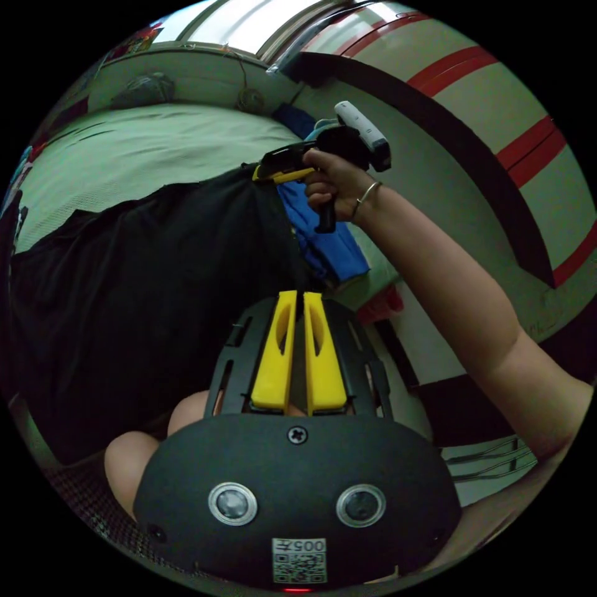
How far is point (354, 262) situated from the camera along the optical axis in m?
0.581
